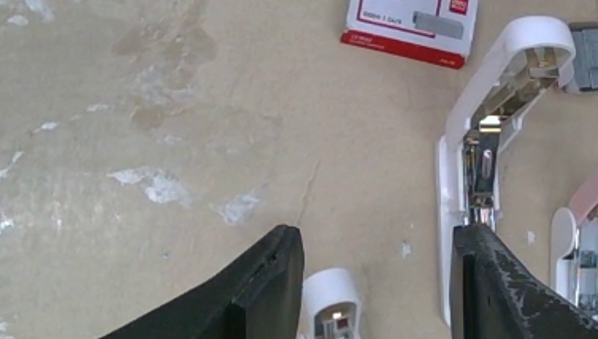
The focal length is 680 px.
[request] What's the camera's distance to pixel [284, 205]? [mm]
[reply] Maybe 352 mm.
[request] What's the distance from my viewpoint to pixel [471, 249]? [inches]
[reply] Around 4.9 in.
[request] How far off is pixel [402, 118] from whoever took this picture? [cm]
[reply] 36.1 cm from the camera.
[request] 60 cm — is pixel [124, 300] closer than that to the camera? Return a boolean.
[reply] True
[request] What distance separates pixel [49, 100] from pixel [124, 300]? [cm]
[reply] About 10.1 cm, straight-line.
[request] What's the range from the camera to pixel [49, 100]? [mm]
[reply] The camera is 345 mm from pixel [49, 100].
